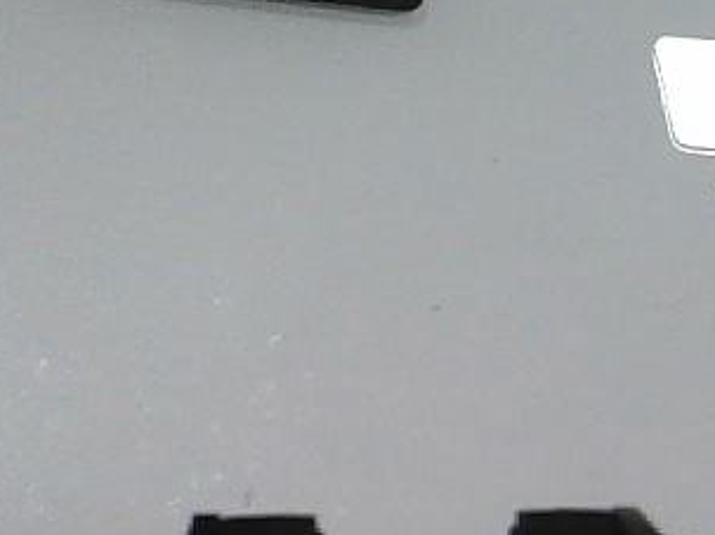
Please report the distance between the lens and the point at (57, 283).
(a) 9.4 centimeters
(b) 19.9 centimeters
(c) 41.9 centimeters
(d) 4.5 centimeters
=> c
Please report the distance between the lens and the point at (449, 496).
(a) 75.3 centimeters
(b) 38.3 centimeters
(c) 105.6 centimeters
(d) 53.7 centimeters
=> b
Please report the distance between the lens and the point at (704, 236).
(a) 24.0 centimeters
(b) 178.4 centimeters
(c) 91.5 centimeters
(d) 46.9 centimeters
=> d
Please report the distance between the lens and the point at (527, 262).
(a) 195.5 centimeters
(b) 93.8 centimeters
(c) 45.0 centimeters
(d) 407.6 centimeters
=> c
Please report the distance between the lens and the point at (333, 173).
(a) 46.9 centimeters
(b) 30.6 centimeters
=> a
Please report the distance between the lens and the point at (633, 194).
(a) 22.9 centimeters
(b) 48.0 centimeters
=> b
